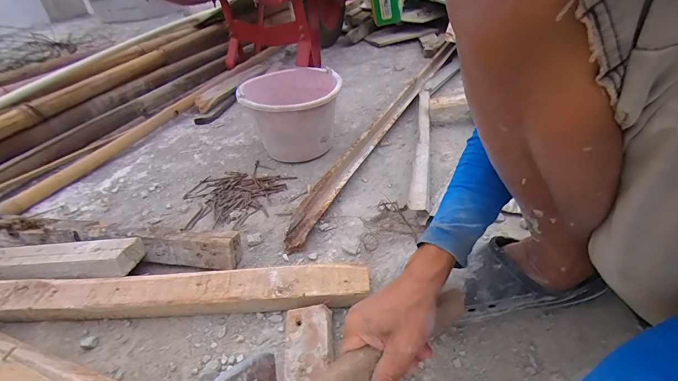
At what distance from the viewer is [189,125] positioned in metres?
1.06

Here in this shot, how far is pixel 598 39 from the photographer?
0.15 metres

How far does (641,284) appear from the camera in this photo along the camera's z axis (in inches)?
11.43

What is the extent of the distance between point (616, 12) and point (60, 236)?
2.548 ft

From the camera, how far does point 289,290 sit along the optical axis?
48.1cm

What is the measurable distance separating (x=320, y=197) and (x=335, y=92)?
0.22m

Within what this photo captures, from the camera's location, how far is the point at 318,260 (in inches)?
22.10

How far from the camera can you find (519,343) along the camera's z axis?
42.3 centimetres

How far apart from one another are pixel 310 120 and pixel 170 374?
1.641 feet

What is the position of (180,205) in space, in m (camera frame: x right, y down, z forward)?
(-0.326, 0.030, 0.720)

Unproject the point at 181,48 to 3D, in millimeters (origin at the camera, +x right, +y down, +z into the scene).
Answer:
(-637, -575, 1413)

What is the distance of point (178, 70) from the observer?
1394mm

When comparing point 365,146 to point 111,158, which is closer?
point 365,146

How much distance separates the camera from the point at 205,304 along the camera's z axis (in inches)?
19.10

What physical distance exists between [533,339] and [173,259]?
1.751 ft

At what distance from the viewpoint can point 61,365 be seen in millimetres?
416

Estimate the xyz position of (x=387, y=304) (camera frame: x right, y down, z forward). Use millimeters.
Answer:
(48, 112, 345)

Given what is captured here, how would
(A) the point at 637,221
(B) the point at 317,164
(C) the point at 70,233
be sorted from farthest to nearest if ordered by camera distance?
(B) the point at 317,164 > (C) the point at 70,233 > (A) the point at 637,221

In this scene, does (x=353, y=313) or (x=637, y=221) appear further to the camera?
(x=353, y=313)

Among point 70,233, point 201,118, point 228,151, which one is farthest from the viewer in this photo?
point 201,118

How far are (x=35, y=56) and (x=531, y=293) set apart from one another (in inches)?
94.75

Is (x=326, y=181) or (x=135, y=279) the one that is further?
(x=326, y=181)

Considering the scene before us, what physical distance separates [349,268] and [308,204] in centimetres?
18.0
